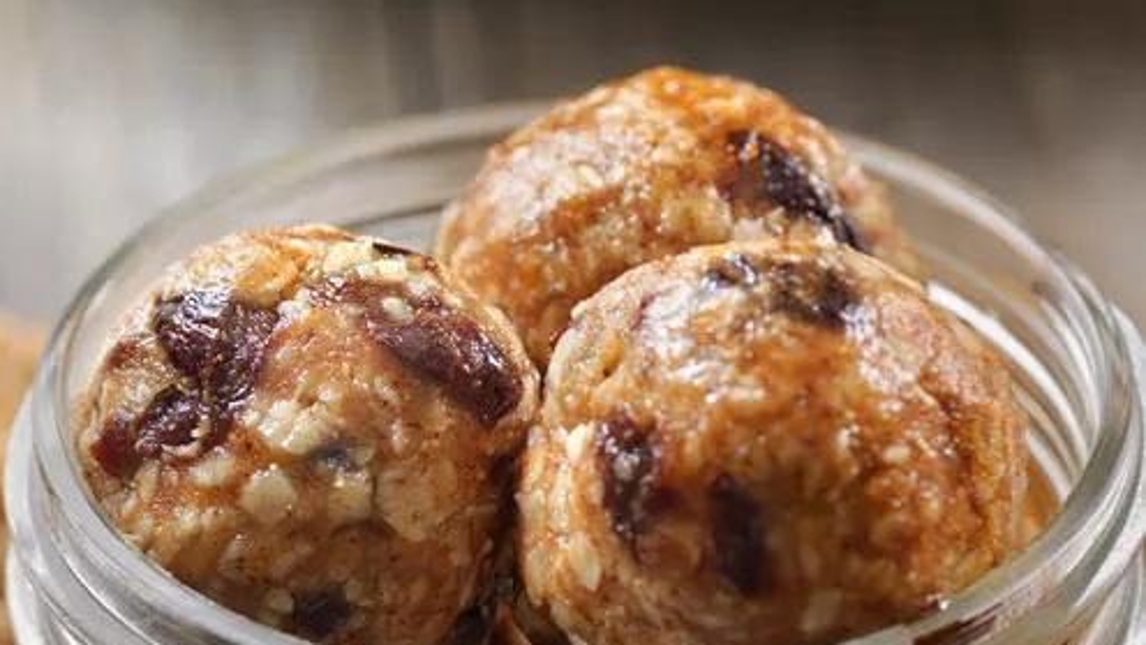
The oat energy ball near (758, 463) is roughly 0.035 metres across.
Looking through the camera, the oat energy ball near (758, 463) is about 0.261 metres away.
